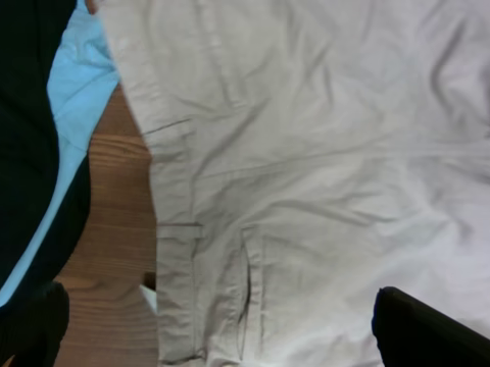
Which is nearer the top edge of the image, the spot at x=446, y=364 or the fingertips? the fingertips
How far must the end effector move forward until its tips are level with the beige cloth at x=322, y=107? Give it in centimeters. 27.1 cm
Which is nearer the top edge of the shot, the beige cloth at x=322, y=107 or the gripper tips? the beige cloth at x=322, y=107
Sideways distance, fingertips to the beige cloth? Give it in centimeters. 10.1 cm right
